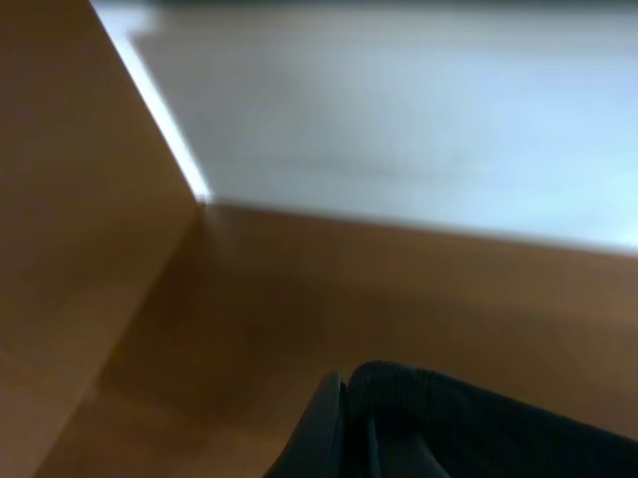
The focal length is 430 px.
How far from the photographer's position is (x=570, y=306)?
2.167 ft

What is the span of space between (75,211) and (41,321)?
6.31 inches

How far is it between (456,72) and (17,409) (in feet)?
2.423

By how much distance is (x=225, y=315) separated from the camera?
2.498ft

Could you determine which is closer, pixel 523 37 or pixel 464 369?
pixel 523 37

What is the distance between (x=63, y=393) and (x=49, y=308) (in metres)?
0.135

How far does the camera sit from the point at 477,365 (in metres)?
0.627

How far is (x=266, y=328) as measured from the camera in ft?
2.400

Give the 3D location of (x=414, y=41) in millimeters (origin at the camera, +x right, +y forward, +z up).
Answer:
(123, 548, 255)

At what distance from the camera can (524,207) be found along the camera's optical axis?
2.303 feet

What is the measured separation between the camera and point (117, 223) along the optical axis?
29.16 inches

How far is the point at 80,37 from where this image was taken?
64.3 cm

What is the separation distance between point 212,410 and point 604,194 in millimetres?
685

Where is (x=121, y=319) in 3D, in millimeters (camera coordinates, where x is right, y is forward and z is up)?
(-335, 771, -138)

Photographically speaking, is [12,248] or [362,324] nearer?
[12,248]

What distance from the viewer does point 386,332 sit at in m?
0.688

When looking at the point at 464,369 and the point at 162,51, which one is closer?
the point at 464,369

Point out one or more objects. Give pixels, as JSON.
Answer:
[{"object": "shirt", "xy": [520, 425]}]
